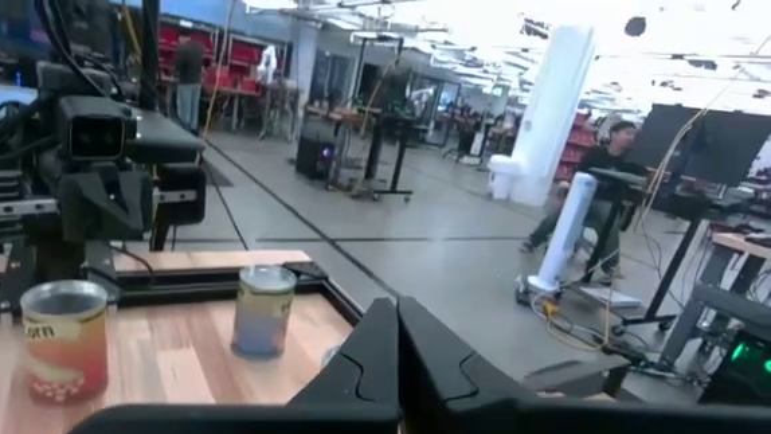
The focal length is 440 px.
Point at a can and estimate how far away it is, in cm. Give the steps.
Pixel: (62, 304)
Endpoints: (63, 281), (65, 403)
Size in the image = sqrt((65 - 63)**2 + (403 - 281)**2) = 122 px
Real size ~ 11.6 cm
Depth = focal length * real size / size in the image = 440 * 11.6 / 122 = 41.8 cm
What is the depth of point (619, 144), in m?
3.296
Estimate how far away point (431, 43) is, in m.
5.211
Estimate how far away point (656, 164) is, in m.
2.792
